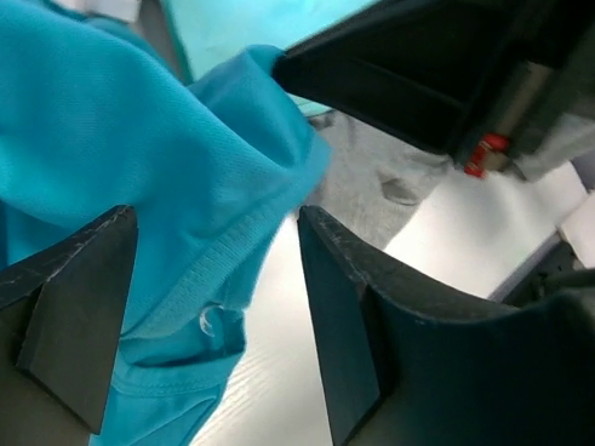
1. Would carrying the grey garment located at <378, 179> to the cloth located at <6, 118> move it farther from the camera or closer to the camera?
closer
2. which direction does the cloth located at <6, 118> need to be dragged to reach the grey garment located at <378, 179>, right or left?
right
